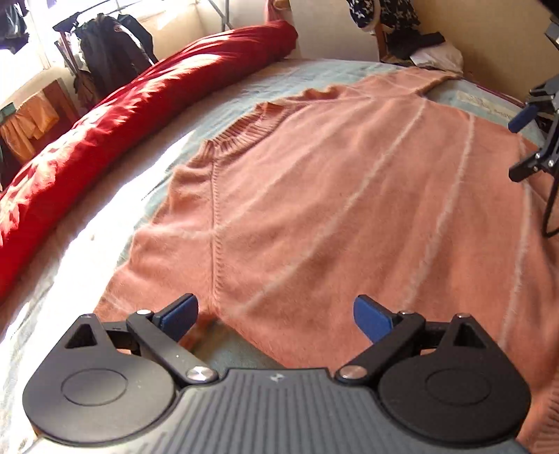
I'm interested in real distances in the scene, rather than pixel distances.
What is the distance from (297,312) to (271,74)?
0.690 metres

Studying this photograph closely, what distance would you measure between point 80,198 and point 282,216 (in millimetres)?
461

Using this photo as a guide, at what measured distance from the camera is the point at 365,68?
0.559 m

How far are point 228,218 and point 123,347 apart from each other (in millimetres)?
190

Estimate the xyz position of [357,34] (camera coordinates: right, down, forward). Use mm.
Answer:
(527, -1310, 1257)

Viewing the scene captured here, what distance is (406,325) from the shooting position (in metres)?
0.084

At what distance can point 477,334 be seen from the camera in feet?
0.224

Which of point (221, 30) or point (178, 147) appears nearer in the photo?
point (178, 147)

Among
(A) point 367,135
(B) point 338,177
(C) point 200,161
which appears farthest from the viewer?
(C) point 200,161

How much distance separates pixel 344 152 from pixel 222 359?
0.252m

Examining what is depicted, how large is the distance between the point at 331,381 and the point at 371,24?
4.595ft

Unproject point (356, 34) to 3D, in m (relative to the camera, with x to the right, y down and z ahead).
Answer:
(0.522, -1.314, 1.254)

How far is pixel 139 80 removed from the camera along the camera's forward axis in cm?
61.7

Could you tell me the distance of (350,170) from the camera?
0.267 meters

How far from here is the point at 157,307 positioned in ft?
0.695

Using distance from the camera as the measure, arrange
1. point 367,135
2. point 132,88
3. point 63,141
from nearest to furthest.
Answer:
1. point 367,135
2. point 63,141
3. point 132,88

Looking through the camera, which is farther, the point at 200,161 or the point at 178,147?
the point at 178,147

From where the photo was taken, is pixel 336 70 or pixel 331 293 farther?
pixel 336 70

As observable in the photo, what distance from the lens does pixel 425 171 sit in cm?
24.5

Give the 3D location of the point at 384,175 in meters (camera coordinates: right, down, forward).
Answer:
(0.114, -0.063, 0.253)

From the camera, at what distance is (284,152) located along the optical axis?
1.049 feet

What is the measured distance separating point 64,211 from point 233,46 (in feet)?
2.151

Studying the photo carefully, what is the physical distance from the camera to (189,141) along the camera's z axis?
0.439 meters
